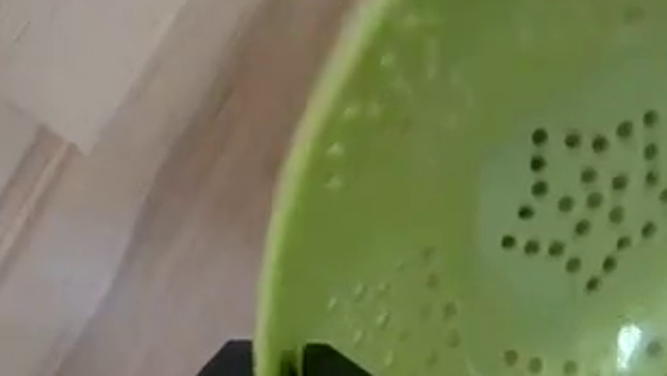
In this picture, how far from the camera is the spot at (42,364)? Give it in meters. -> 0.156 m
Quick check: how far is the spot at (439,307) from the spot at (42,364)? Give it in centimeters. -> 9.5 cm
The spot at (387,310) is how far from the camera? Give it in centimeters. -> 11.9 cm
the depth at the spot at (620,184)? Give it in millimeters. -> 138 mm
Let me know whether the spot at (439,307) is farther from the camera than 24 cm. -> nope
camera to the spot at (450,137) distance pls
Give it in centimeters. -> 11.8 cm
